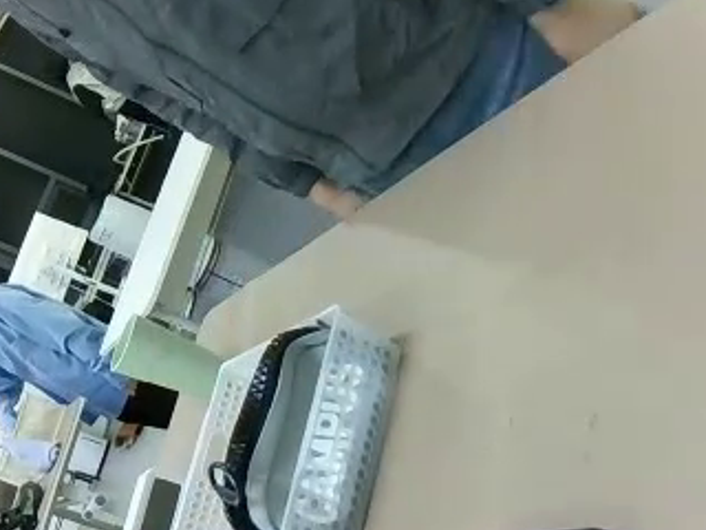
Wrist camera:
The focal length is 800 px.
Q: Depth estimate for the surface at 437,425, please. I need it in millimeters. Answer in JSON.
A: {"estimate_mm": 598}
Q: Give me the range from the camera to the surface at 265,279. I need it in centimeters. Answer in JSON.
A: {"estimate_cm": 112.2}
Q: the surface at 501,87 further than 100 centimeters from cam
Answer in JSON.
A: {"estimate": false}
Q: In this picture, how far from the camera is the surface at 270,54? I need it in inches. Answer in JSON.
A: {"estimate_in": 30.2}
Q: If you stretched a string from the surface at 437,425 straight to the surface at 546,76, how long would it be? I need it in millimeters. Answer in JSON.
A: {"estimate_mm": 386}
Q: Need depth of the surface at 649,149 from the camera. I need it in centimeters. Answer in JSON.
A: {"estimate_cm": 50.7}
